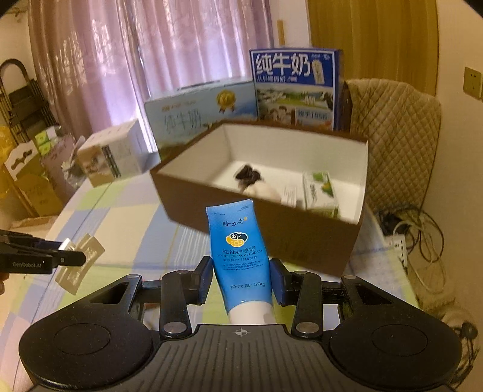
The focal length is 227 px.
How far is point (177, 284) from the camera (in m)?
0.086
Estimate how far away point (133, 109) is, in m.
1.373
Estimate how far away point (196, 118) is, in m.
0.522
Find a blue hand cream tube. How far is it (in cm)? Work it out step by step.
Pixel: (240, 250)
Endpoints: (215, 270), (268, 260)
Size in the image = sqrt((268 - 215)**2 + (270 - 260)**2) = 54 px
Physical size ~ 3.2 cm
Distance = focal length * physical size / size in the image = 227 * 3.2 / 54 = 13.5 cm
